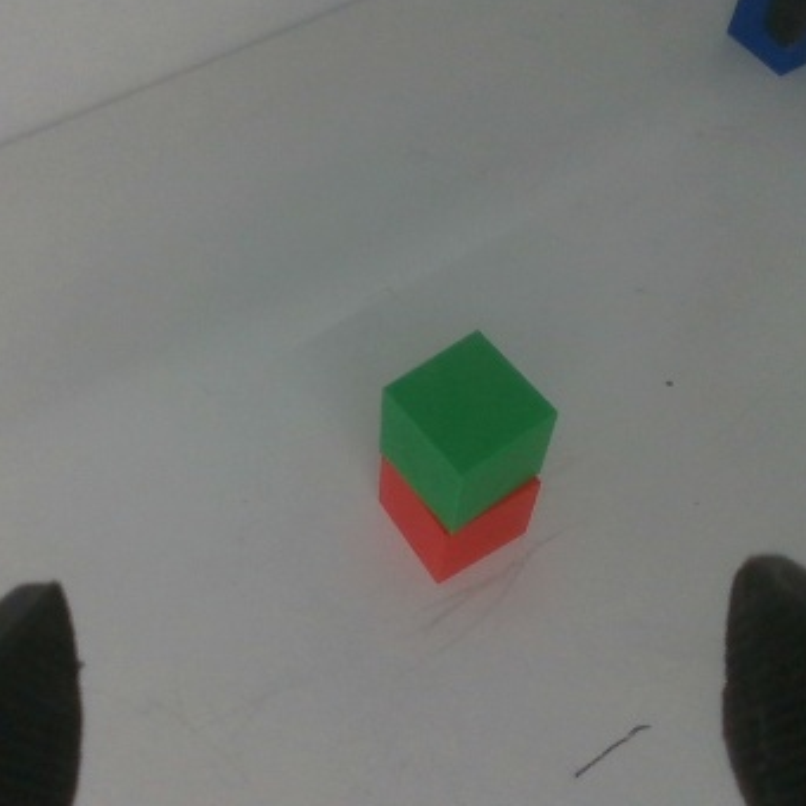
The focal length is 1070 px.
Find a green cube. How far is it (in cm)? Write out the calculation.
Position in the image: (468, 418)
Opposite edges: (415, 369), (515, 486)
Span in pixels = √((515 − 415)² + (486 − 369)²) = 154 px
Real span ≈ 6.4 cm
Distance = focal length × real span / span in pixels = 1070 × 6.4 / 154 = 44.5 cm
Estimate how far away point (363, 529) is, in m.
0.51
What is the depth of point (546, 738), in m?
0.45
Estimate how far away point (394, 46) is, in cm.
70.6
